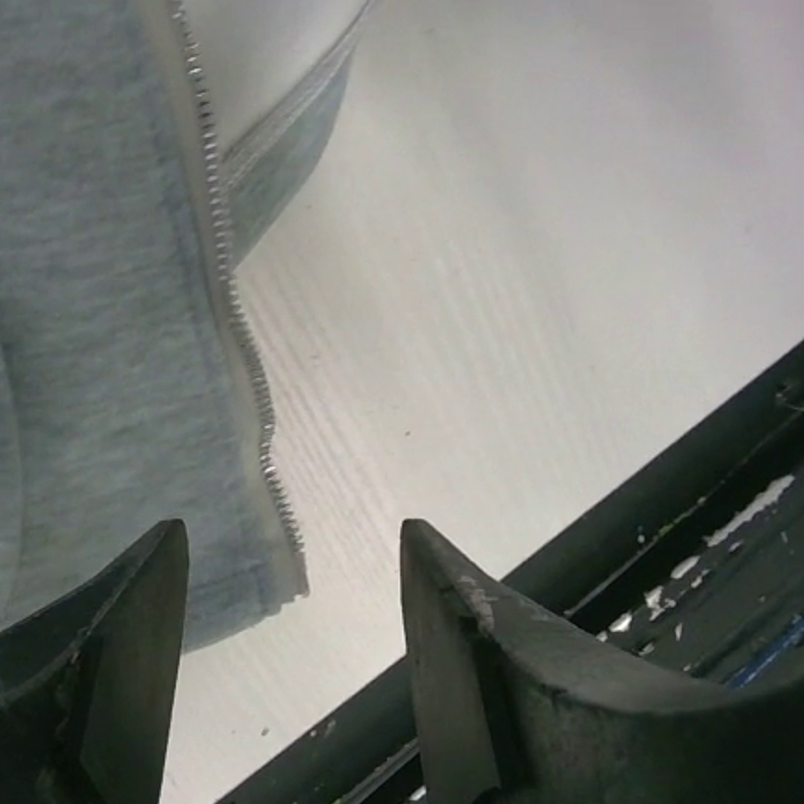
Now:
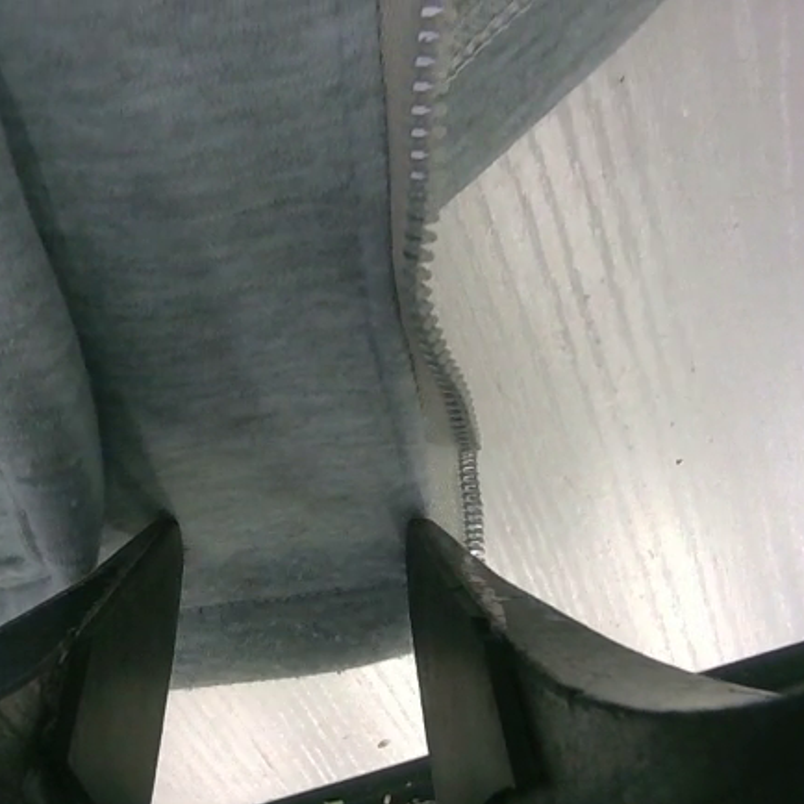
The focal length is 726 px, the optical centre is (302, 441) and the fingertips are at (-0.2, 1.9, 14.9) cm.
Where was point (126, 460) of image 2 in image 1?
[34, 479]
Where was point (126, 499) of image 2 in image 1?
[36, 517]
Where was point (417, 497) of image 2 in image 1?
[242, 493]
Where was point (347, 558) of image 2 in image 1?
[202, 558]
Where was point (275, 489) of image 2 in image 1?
[142, 499]
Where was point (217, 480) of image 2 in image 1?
[101, 494]
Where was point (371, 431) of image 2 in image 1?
[206, 429]
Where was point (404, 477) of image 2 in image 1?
[232, 473]
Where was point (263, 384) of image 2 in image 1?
[133, 400]
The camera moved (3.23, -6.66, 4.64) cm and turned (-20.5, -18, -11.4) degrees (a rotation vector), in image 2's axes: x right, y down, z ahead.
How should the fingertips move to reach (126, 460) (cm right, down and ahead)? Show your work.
Match in image 1: (34, 479)
Lens distortion: small
With the camera's turn undone = (34, 479) rotated by (20.5, 18, 11.4) degrees = (290, 186)
Parallax in y = 186 − 460 = -274 px
Pixels from centre = 186 − 441 = -255 px
Depth = (focal length × move down − pixels from centre × move ahead) / parallax = (726 × (-6.66) − (-255) × 4.64) / (-274) = (-4835.16 − (-1183.2)) / (-274) = -3651.96 / (-274) = 13.3 cm
Right of the camera = (x − centre x) × depth / focal length = (126 − 302) × 13.3 / 726 = -3.2 cm
Down from the camera = (y − centre y) × depth / focal length = (460 − 441) × 13.3 / 726 = 0.3 cm
From the fingertips = (right, down, depth) − fingertips = (-3.2, 0.3, 13.3) − (-0.2, 1.9, 14.9) = (-3.0, -1.6, -1.6) cm
Between the fingers? no
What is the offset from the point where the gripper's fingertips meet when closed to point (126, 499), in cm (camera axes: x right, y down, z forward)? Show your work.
Match in image 1: (36, 517)
Lens distortion: small
With the camera's turn undone = (36, 517) rotated by (20.5, 18, 11.4) degrees = (287, 225)
Parallax in y = 225 − 499 = -274 px
Pixels from centre = 225 − 441 = -216 px
Depth = (focal length × move down − pixels from centre × move ahead) / parallax = (726 × (-6.66) − (-216) × 4.64) / (-274) = (-4835.16 − (-1002.24)) / (-274) = -3832.92 / (-274) = 14.0 cm
Right of the camera = (x − centre x) × depth / focal length = (126 − 302) × 14.0 / 726 = -3.4 cm
Down from the camera = (y − centre y) × depth / focal length = (499 − 441) × 14.0 / 726 = 1.1 cm
From the fingertips = (right, down, depth) − fingertips = (-3.4, 1.1, 14.0) − (-0.2, 1.9, 14.9) = (-3.2, -0.8, -0.9) cm
Between the fingers? maybe
